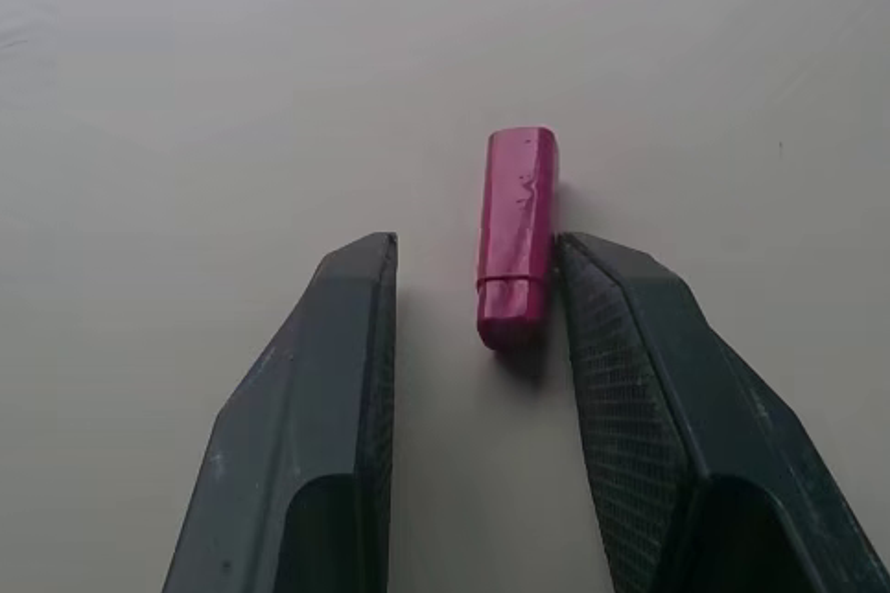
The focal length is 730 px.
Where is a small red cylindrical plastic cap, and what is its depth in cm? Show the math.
Location: (518, 234)
Endpoints: (508, 351), (523, 127)
Span in pixels = sqrt((523 - 508)^2 + (351 - 127)^2) = 225 px
Real span ≈ 3.4 cm
Distance from the camera = focal length * real span / span in pixels = 730 * 3.4 / 225 = 11.0 cm
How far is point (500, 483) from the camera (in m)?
0.089
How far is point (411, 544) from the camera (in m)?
0.087
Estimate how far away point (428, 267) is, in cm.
10.6
